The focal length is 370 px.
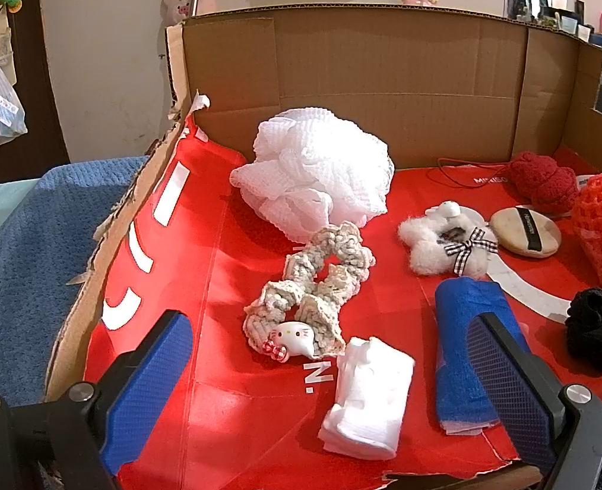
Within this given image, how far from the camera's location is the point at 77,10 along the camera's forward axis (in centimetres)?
95.3

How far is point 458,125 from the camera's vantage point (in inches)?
10.94

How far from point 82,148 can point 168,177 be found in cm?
143.1

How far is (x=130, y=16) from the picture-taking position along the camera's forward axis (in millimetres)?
991

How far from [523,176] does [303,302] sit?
21.7cm

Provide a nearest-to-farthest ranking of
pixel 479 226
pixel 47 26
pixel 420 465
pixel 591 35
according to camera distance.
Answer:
pixel 420 465, pixel 479 226, pixel 591 35, pixel 47 26

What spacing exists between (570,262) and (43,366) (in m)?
0.33

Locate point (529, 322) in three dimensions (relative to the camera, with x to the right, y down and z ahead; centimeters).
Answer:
(12.0, 4.4, 16.5)

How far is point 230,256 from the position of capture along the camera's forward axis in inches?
7.93

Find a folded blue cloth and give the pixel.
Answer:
[461, 361]

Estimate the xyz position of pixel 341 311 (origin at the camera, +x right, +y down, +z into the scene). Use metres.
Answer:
(0.020, 0.034, 0.183)

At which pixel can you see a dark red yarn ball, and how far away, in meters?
(545, 183), 0.237 meters

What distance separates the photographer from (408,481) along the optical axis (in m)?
0.11

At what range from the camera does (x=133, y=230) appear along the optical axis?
0.516ft

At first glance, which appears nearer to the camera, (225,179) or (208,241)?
(208,241)

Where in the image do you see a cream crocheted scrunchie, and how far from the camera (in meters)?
(307, 293), 0.174 meters

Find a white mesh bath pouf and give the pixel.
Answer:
[319,174]

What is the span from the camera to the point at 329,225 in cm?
18.9

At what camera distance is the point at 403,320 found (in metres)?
0.18

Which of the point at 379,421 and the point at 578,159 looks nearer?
the point at 379,421

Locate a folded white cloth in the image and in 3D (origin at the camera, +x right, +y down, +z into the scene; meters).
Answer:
(370,397), at (0.024, 0.056, 0.125)

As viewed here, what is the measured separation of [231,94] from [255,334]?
18.1 cm
